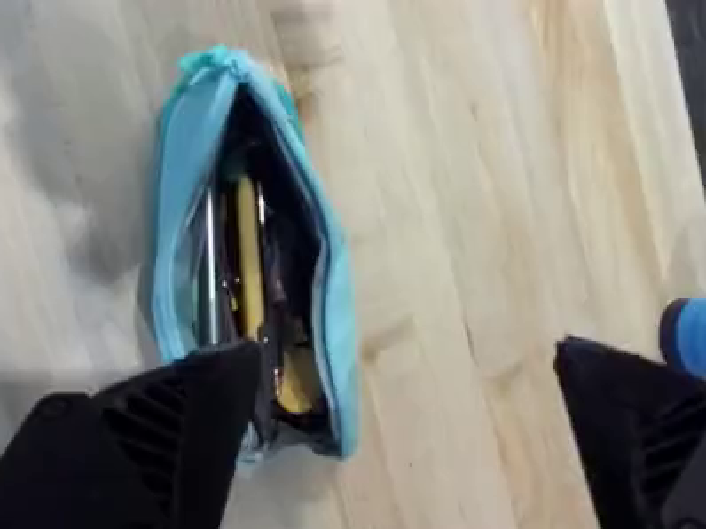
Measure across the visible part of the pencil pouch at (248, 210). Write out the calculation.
Real size ≈ 21.0 cm
Edges: (242, 53), (258, 459)
Size in the image = √((258 − 242)² + (459 − 53)²) = 406 px
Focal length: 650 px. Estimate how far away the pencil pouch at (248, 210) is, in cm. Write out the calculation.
Distance from the camera = focal length × real size / size in the image = 650 × 21.0 / 406 = 33.6 cm
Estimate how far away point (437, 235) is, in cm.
47.8
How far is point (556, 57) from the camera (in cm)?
54.6
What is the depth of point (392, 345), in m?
0.456
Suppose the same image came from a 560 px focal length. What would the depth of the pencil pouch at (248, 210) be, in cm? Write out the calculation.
Distance from the camera = focal length × real size / size in the image = 560 × 21.0 / 406 = 29.0 cm
